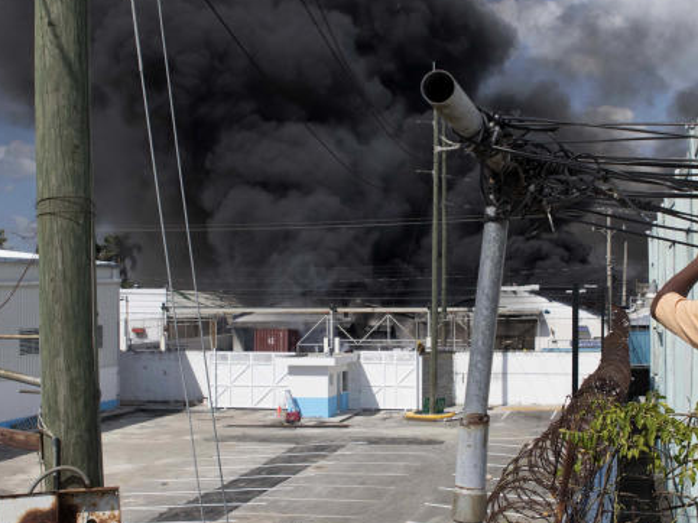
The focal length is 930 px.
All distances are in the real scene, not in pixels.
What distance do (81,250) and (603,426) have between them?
2.89 m

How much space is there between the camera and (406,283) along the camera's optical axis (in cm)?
5284

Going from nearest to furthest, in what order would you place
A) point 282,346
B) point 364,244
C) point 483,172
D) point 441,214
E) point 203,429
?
point 483,172 → point 203,429 → point 441,214 → point 282,346 → point 364,244

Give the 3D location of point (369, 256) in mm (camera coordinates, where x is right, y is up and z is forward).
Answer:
(1092, 266, 52026)

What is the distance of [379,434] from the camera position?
2555 centimetres

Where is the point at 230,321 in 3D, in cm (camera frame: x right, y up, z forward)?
(-488, -247, 3776)

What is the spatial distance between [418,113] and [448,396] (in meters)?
30.3

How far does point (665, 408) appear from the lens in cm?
490

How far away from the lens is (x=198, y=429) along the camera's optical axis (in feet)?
84.8

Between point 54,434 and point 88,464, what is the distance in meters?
0.19

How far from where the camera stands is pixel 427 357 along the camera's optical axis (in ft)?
101

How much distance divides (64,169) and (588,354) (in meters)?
31.4

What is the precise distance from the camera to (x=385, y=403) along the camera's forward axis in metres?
31.4

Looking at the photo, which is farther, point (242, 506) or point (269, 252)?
point (269, 252)

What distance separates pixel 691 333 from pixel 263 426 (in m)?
24.9

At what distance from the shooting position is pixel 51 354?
3.51 m

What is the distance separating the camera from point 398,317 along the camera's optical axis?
1855 inches

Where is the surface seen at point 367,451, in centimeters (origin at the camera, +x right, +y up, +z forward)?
(44, -462, 2248)

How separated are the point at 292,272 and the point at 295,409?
2375 centimetres

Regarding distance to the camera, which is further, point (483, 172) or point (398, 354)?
point (398, 354)

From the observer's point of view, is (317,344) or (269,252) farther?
(269,252)

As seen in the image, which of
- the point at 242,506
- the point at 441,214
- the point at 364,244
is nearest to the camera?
the point at 242,506

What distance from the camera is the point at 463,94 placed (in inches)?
90.2
